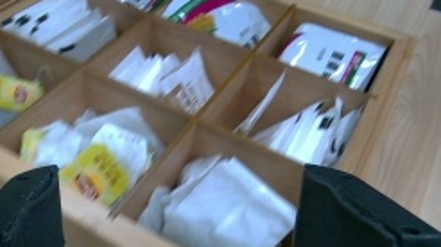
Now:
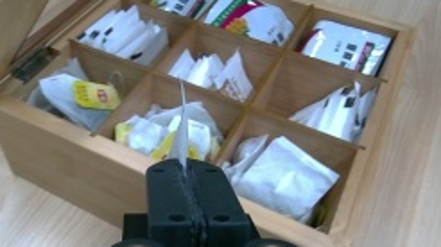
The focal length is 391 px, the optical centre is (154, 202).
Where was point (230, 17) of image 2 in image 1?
[194, 11]
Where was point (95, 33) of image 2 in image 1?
[24, 19]
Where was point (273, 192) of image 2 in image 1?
[213, 233]
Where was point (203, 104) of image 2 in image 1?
[141, 112]
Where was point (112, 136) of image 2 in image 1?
[16, 146]
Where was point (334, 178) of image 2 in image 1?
[293, 219]
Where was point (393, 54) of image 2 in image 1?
[387, 66]
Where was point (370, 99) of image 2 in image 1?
[353, 120]
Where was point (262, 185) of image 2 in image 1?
[200, 222]
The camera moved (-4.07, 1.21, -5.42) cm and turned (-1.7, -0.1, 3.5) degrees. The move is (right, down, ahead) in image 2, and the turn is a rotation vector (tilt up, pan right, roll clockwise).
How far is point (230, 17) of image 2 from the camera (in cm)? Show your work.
In image 1: (194, 11)
Lens distortion: small
Corrected for the turn = (194, 11) rotated by (1.7, 0.1, -3.5) degrees = (183, -6)
Disparity in x = 183 − 230 = -47 px
Pixels from centre = 183 − 154 = 29 px
Depth = (focal length × move right − pixels from centre × move ahead) / disparity = (391 × (-4.07) − 29 × (-5.42)) / (-47) = (-1591.37 − (-157.18)) / (-47) = -1434.19 / (-47) = 30.5 cm
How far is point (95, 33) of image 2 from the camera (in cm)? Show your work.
In image 1: (24, 19)
Lens distortion: small
Corrected for the turn = (24, 19) rotated by (1.7, 0.1, -3.5) degrees = (11, 13)
Disparity in x = 11 − 95 = -84 px
Pixels from centre = 11 − 154 = -143 px
Depth = (focal length × move right − pixels from centre × move ahead) / disparity = (391 × (-4.07) − (-143) × (-5.42)) / (-84) = (-1591.37 − 775.06) / (-84) = -2366.43 / (-84) = 28.2 cm
